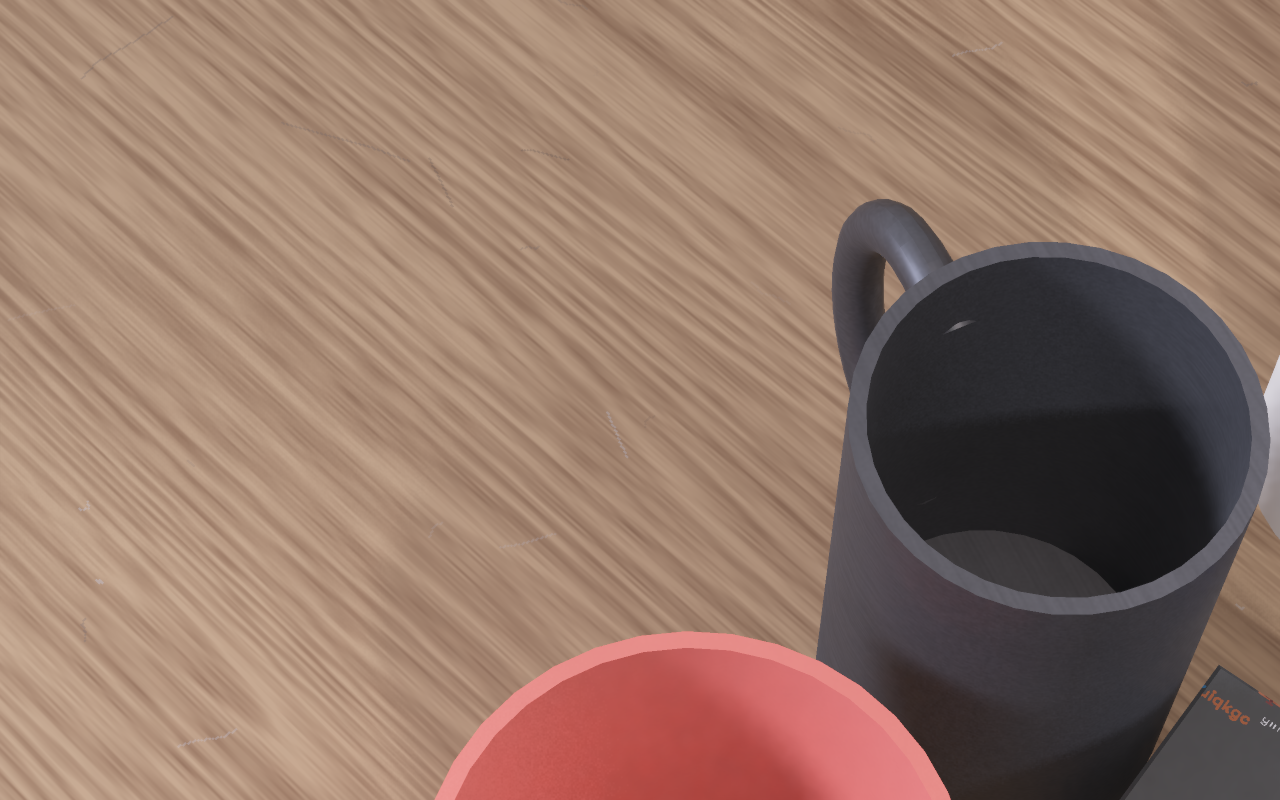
1. Report the depth value at the point at (682, 711).
A. 25.6 centimetres
B. 49.5 centimetres
B
2. What's the distance from my viewpoint to the mug located at (1032, 486)?
A. 112.3 centimetres
B. 159.3 centimetres
C. 79.2 centimetres
D. 55.9 centimetres
D
3. How far does the point at (1137, 738) lie from the point of view of this shot?
A. 81.0 centimetres
B. 52.1 centimetres
C. 33.5 centimetres
B
4. Is the point at (1114, 393) less than 100 centimetres away from where the picture was taken?
A. Yes
B. No
A
5. Work out how far the point at (1047, 611) is from the camera's viewpoint.
A. 87.1 centimetres
B. 45.3 centimetres
B
6. Give me the range from the camera to the point at (583, 651).
A. 57.1 centimetres
B. 18.1 centimetres
C. 32.1 centimetres
A
7. How much distance separates the camera from the point at (1127, 534)?
A. 34.2 centimetres
B. 55.1 centimetres
C. 88.8 centimetres
B
